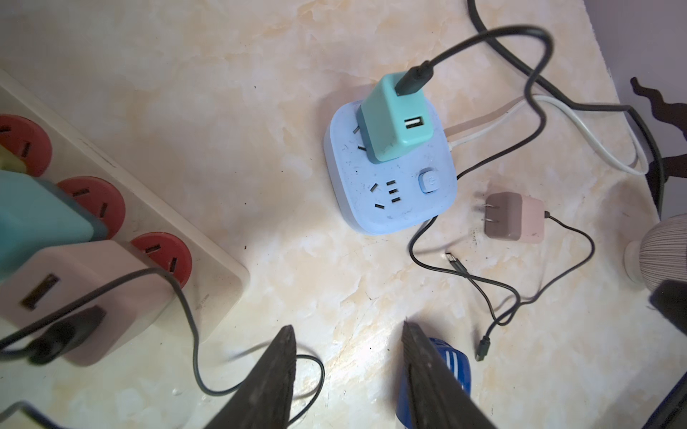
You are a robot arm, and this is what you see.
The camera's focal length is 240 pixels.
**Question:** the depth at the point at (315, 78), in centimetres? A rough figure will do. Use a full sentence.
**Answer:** The z-distance from the camera to the point at (315, 78) is 20 centimetres.

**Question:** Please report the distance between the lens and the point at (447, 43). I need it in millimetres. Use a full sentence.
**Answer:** From the lens, the point at (447, 43) is about 249 millimetres away.

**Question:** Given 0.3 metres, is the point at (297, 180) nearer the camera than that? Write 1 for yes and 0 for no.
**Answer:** 1

